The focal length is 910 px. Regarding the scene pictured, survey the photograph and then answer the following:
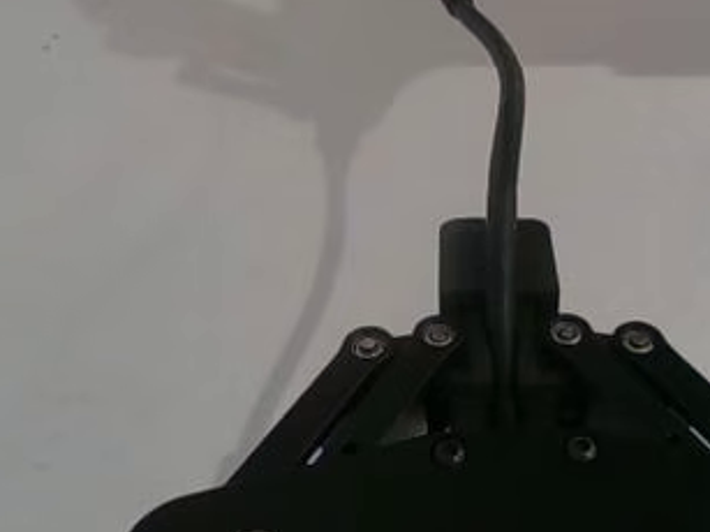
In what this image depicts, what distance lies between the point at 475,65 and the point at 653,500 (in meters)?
0.26

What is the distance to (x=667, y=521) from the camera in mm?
108

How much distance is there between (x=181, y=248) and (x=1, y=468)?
87 mm

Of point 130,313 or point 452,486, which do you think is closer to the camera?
point 452,486

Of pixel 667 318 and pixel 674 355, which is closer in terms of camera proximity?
pixel 674 355

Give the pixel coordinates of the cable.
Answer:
(505, 121)

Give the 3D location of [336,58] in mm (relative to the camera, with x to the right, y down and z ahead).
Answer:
(-7, -81, 354)

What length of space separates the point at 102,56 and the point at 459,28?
140 millimetres

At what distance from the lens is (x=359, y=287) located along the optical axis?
0.31 meters

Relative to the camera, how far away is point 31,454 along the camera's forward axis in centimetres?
29.9

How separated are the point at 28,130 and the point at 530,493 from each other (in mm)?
290

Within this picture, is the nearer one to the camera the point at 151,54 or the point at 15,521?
the point at 15,521

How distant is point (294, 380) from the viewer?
0.30 meters

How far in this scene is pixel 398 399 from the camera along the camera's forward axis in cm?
14.4

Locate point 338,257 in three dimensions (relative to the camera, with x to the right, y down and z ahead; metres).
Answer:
(-0.005, -0.003, 0.317)

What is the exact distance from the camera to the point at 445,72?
347 mm

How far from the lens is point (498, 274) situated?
15.8cm

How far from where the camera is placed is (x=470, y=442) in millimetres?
121
